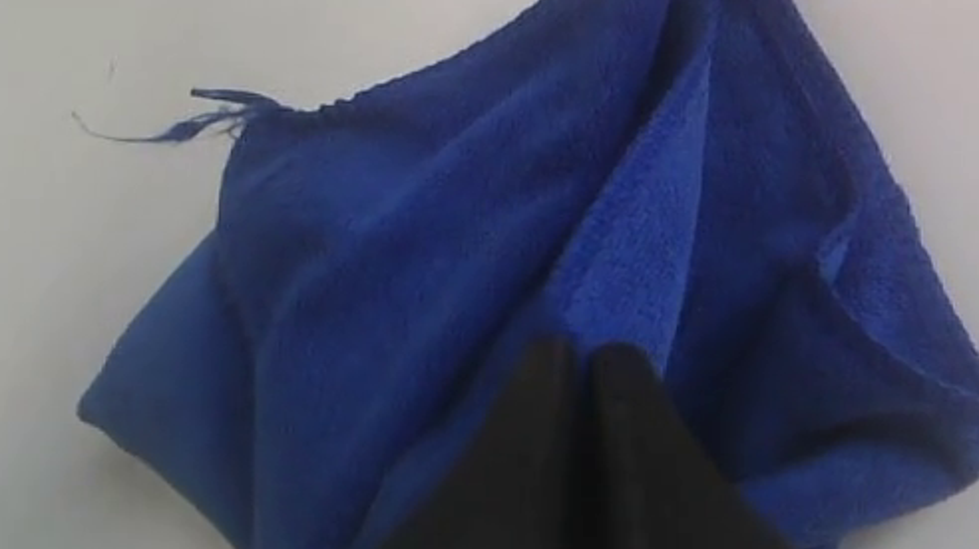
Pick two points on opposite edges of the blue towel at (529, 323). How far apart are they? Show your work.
Real size ~ 18.9 cm
Opposite edges: (159, 471), (891, 180)
Apparent size = sqrt((891 - 159)**2 + (471 - 180)**2) = 788 px
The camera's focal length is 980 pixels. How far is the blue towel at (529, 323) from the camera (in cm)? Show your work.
Depth = focal length * real size / apparent size = 980 * 18.9 / 788 = 23.5 cm
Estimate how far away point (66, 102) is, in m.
0.372
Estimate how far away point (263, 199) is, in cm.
23.7
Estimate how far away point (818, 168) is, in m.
0.213
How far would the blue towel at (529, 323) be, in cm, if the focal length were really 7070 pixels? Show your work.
Depth = focal length * real size / apparent size = 7070 * 18.9 / 788 = 169.6 cm
